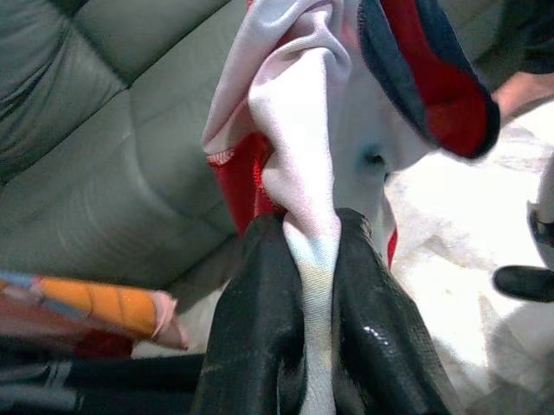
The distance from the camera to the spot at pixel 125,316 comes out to 0.557 m.
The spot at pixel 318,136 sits 0.076 m from the camera.
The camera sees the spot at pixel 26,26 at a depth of 0.901 m.
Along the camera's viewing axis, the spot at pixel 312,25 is 0.095 m out.
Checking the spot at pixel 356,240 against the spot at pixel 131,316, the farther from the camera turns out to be the spot at pixel 131,316.
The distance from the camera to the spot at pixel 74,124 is 0.991 m.
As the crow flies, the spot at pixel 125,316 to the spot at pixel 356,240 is 0.578 m.
